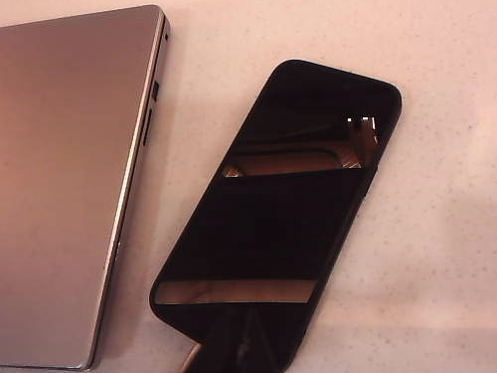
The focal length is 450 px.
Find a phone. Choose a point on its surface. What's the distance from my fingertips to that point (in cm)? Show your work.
Where the fingertips would meet: pixel (241, 328), depth ≈ 9.6 cm
Phone: pixel (259, 244), depth ≈ 23.0 cm
Forward = object depth − fingertip depth = 23.0 − 9.6 = 13.4 cm
Right of the fingertips ≈ -0.3 cm
Down from the fingertips ≈ 0.9 cm
Distance = √(forward² + right² + down²) = √(13.4² + (-0.3)² + 0.9²) = 13.4 cm
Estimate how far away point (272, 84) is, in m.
0.273
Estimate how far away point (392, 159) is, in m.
0.245
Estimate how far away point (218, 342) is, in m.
0.086
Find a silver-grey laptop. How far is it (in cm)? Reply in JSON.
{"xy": [61, 92], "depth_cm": 29.7}
